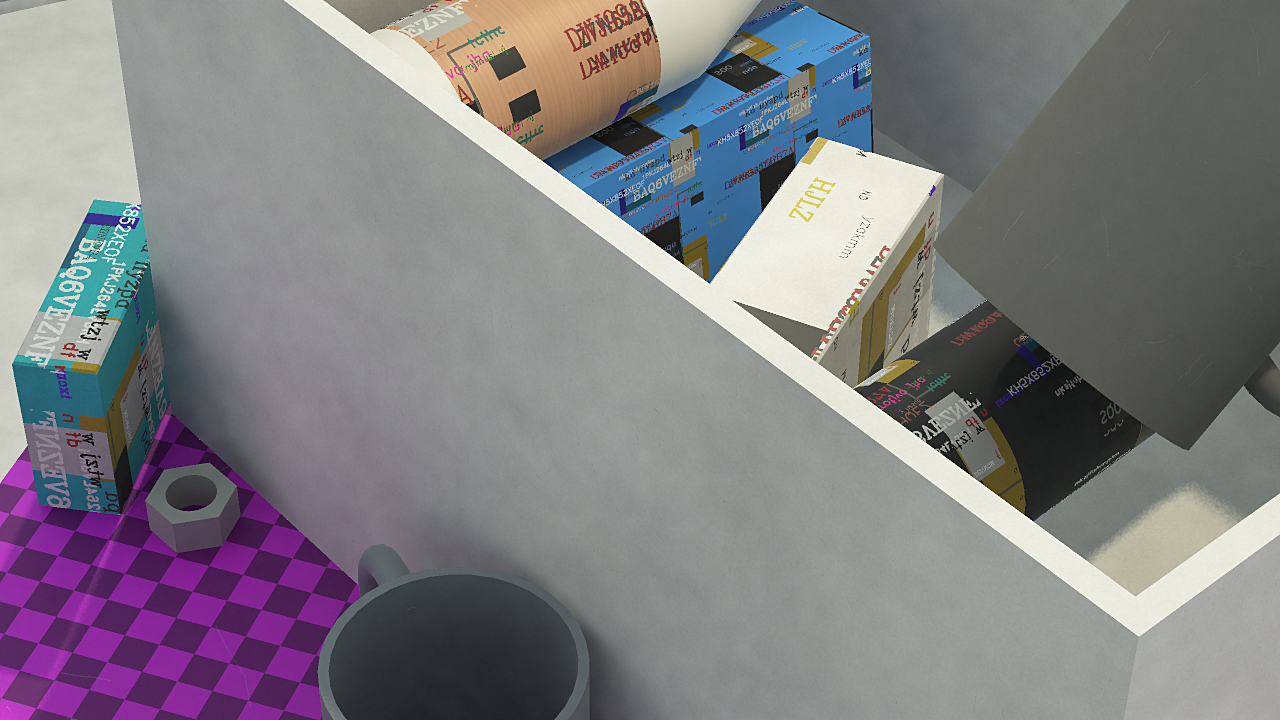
- Need depth of the surface at [899, 324] from the camera. (in cm)
- It's about 90.7 cm away.
- is the mug @ [452, 648] nearer to camera compared to the surface at [977, 40]
- yes
- Please determine whether the surface at [50, 251] is closer to the camera than the nut @ [188, 493].
- no
- What's the camera's distance to the box @ [94, 367] (cm)?
- It's about 87.7 cm away.
- Using depth, how far is the nut @ [188, 493] from the mug @ [452, 648] (cm)?
- Just about 14.6 cm.
- Can you tell how far the surface at [1021, 110] is from the camera (cm)?
- The camera is 100.0 cm from the surface at [1021, 110].
